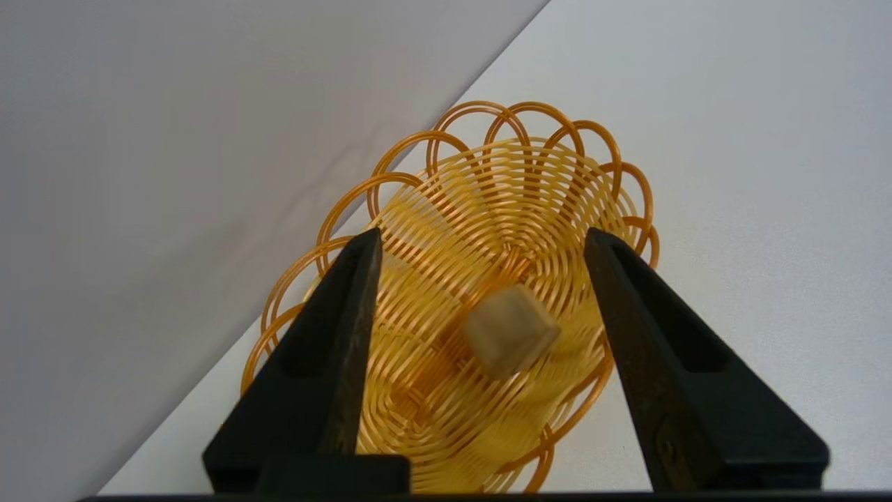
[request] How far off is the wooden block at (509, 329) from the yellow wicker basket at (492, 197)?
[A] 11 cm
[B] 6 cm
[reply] [B] 6 cm
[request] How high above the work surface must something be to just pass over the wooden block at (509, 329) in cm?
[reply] 3 cm.
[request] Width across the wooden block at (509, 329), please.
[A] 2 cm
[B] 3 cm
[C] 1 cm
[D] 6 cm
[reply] [B] 3 cm
